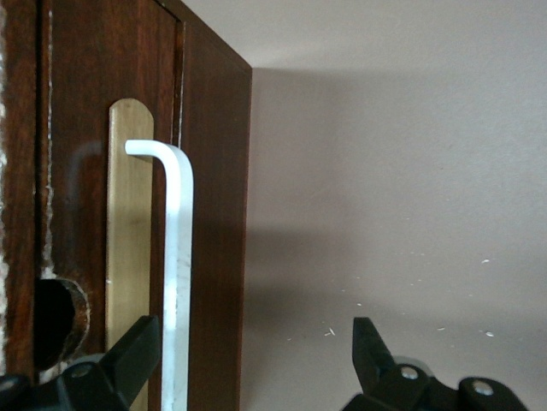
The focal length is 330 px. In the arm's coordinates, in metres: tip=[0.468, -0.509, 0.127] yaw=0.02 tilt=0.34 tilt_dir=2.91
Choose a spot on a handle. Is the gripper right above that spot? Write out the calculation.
Handle: pixel (178, 274)
Going straight down, the gripper lands at: (314, 278)
Offset right in the picture ≈ -0.029 m
Offset up in the picture ≈ 0.034 m
Picture right, in the arm's axes = (cos(yaw), sin(yaw)) = (cos(0.02), sin(0.02)) = (1.000, 0.020)
Picture up, in the arm's axes = (-sin(yaw), cos(yaw)) = (-0.020, 1.000)
Move = offset right · picture right + offset up · picture up = -0.029 · (1.000, 0.020) + 0.034 · (-0.020, 1.000) = (-0.030, 0.033) m
Goal = tip + move = (0.468, -0.509) + (-0.030, 0.033) = (0.438, -0.476) m
Distance to move = √((-0.030)² + 0.033²) = 0.045 m
Lined up (within 0.02 m)? 0.045 ≥ 0.02, so no
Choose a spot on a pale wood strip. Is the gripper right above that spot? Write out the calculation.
Pale wood strip: pixel (130, 240)
Going straight down, the gripper lands at: (314, 278)
Offset right in the picture ≈ -0.062 m
Offset up in the picture ≈ 0.048 m
Picture right, in the arm's axes = (cos(yaw), sin(yaw)) = (cos(0.02), sin(0.02)) = (1.000, 0.020)
Picture up, in the arm's axes = (-sin(yaw), cos(yaw)) = (-0.020, 1.000)
Move = offset right · picture right + offset up · picture up = -0.062 · (1.000, 0.020) + 0.048 · (-0.020, 1.000) = (-0.063, 0.047) m
Goal = tip + move = (0.468, -0.509) + (-0.063, 0.047) = (0.405, -0.462) m
Distance to move = √((-0.063)² + 0.047²) = 0.079 m
Lined up (within 0.02 m)? 0.079 ≥ 0.02, so no
